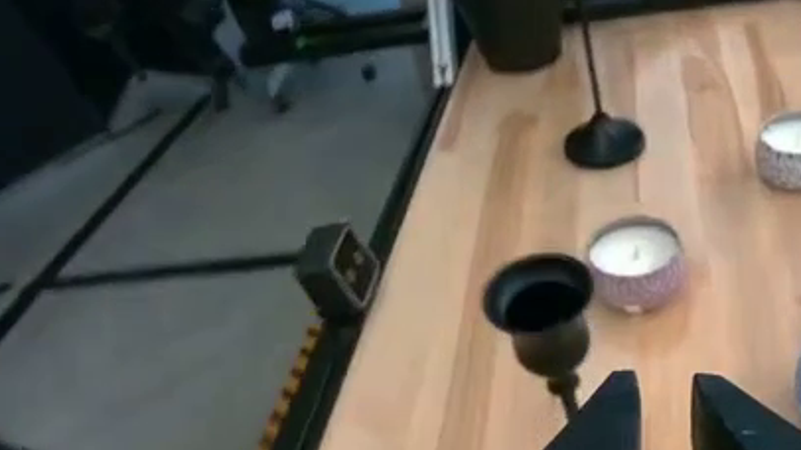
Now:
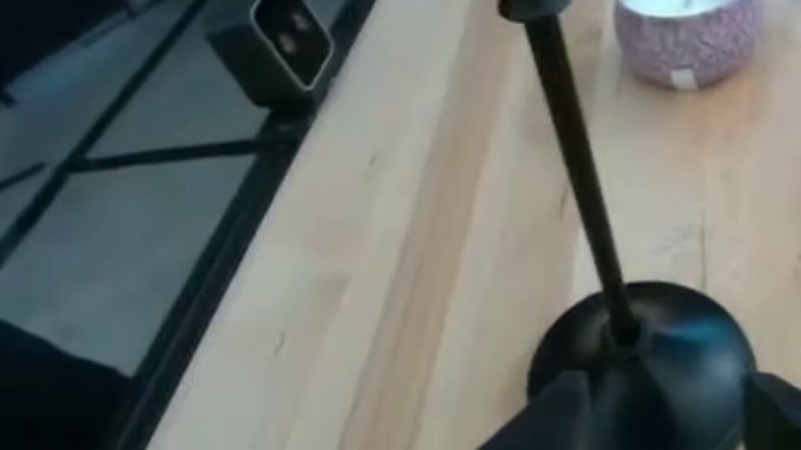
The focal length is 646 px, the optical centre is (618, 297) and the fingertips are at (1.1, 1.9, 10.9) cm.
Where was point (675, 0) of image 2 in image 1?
[627, 257]
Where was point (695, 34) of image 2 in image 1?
[640, 286]
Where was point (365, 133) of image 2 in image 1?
[405, 340]
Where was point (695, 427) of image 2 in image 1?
out of view
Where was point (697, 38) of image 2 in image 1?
[642, 288]
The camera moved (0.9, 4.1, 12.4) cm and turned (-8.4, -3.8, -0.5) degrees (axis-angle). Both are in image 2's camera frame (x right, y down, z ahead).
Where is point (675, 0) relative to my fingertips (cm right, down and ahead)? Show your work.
In image 1: (627, 257)
Lens distortion: small
Corrected for the turn = (627, 257) rotated by (8.4, 3.8, 0.5) degrees = (671, 160)
Shift in y = 160 − 0 = 160 px
Pixels from centre = 160 − 297 = -137 px
Depth = (focal length × move down − pixels from centre × move ahead) ÷ shift = (646 × 4.1 − (-137) × 12.4) ÷ 160 = (2648.6 − (-1698.8)) ÷ 160 = 4347.4 ÷ 160 = 27.2 cm
Right of the camera = (x − centre x) × depth ÷ focal length = (675 − 618) × 27.2 ÷ 646 = 2.4 cm
Down from the camera = (y − centre y) × depth ÷ focal length = (0 − 297) × 27.2 ÷ 646 = -12.5 cm
From the fingertips = (right, down, depth) − fingertips = (2.4, -12.5, 27.2) − (1.1, 1.9, 10.9) = (1.3, -14.4, 16.3) cm
If I closed now, would that point be between the fingertips? no
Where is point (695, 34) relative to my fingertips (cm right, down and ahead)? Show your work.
In image 1: (640, 286)
Lens distortion: small
Corrected for the turn = (640, 286) rotated by (8.4, 3.8, 0.5) degrees = (684, 190)
Shift in y = 190 − 34 = 156 px
Pixels from centre = 190 − 297 = -107 px
Depth = (focal length × move down − pixels from centre × move ahead) ÷ shift = (646 × 4.1 − (-107) × 12.4) ÷ 156 = (2648.6 − (-1326.8)) ÷ 156 = 3975.4 ÷ 156 = 25.5 cm
Right of the camera = (x − centre x) × depth ÷ focal length = (695 − 618) × 25.5 ÷ 646 = 3.0 cm
Down from the camera = (y − centre y) × depth ÷ focal length = (34 − 297) × 25.5 ÷ 646 = -10.4 cm
From the fingertips = (right, down, depth) − fingertips = (3.0, -10.4, 25.5) − (1.1, 1.9, 10.9) = (1.9, -12.3, 14.6) cm
If I closed now, would that point be between the fingertips? no
